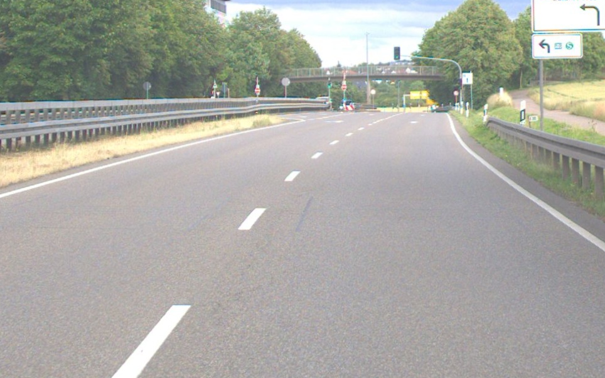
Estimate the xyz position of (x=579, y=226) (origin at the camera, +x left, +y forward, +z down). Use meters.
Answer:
(-3.02, 23.36, 0.41)

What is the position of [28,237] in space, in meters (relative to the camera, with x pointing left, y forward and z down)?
(2.69, 21.24, 0.46)

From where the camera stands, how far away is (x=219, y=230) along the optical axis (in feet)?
73.7

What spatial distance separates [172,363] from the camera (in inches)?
468

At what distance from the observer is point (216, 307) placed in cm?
1478

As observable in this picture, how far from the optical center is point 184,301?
50.0 ft

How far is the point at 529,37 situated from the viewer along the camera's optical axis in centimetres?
5403

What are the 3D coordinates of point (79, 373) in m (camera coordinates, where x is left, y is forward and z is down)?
(1.18, 11.47, 0.97)

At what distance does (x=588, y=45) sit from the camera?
5372cm

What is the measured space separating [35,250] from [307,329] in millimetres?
6390

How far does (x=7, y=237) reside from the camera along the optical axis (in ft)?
68.9

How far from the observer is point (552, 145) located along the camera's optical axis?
4578cm

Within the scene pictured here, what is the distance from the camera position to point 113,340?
512 inches
